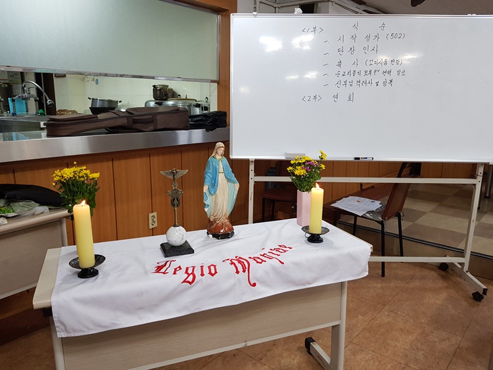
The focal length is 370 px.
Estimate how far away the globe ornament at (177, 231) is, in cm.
142.8
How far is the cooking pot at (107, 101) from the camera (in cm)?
411.2
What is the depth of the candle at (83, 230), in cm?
121.6
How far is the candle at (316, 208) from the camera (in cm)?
153.9
